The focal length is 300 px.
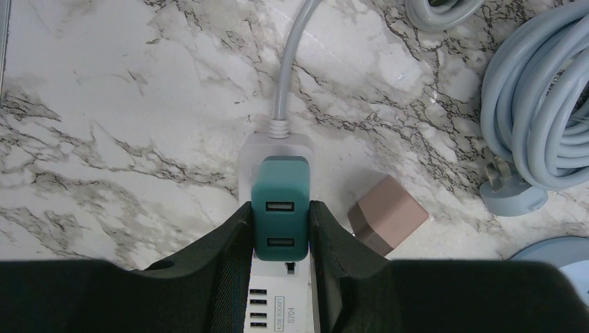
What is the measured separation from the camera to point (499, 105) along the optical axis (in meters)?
0.18

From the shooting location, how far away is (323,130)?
0.701 feet

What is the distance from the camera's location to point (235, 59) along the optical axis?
20.0cm

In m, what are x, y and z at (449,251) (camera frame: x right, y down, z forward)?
(0.123, 0.066, 0.243)

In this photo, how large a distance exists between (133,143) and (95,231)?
0.09 meters

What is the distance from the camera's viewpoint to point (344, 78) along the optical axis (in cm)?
20.2

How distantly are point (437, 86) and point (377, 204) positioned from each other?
0.09 metres

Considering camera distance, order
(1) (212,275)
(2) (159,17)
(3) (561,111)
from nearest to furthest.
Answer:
(1) (212,275) → (3) (561,111) → (2) (159,17)

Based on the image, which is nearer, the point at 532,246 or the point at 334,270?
the point at 334,270

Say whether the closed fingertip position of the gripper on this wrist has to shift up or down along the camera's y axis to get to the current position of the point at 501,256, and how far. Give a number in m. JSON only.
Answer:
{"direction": "down", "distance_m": 0.052}

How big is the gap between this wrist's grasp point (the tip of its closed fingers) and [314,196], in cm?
8.3

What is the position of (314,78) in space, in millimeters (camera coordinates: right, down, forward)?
(12, -62, 202)

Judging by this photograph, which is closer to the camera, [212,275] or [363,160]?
[212,275]

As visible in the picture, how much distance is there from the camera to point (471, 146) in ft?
0.71

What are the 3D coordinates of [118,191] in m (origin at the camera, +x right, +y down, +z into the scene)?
(-0.138, 0.017, 0.231)

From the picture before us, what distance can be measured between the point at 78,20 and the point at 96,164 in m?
0.10

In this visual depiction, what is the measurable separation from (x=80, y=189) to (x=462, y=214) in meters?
0.30

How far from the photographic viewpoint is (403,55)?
0.646 ft

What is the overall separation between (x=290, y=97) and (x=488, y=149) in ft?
0.48

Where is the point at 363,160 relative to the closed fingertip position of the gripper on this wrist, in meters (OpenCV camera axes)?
(0.056, -0.026, 0.071)

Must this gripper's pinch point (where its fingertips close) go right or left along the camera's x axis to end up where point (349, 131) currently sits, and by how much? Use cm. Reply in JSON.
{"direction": "right", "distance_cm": 4.4}

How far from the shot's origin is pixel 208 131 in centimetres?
21.5

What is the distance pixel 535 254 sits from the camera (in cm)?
23.0

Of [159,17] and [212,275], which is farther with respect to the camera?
[159,17]

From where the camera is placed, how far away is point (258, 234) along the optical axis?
13.6cm

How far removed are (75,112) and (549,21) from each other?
29.7 cm

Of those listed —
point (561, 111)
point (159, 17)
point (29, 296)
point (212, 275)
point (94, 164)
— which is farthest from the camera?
point (94, 164)
